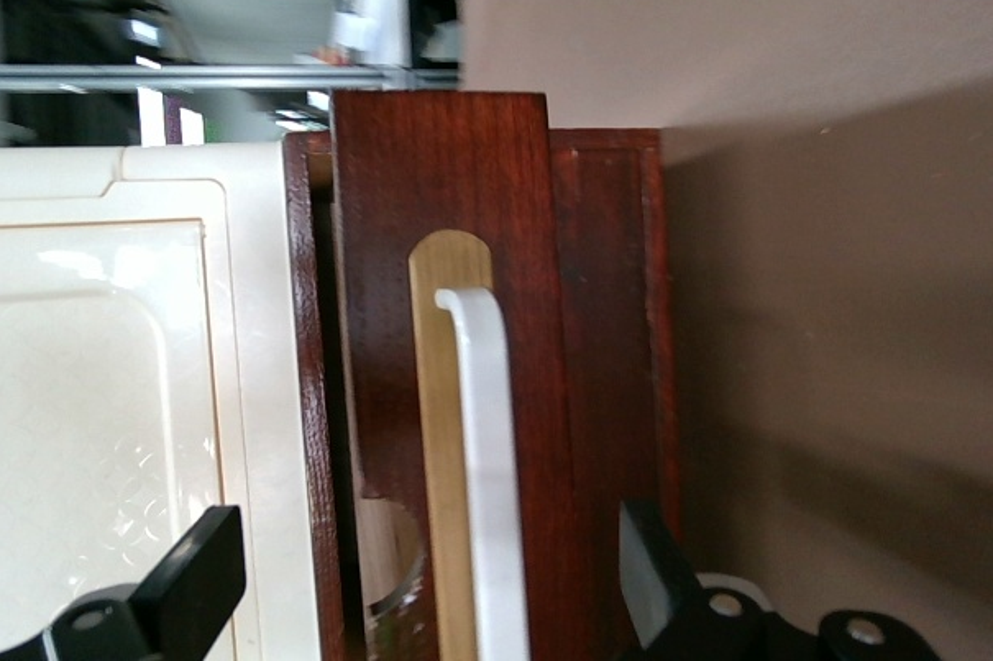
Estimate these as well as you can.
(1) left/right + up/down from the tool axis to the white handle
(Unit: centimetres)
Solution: Right by 1.9 centimeters, then down by 3.0 centimeters.
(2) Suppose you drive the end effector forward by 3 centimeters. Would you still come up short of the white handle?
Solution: No.
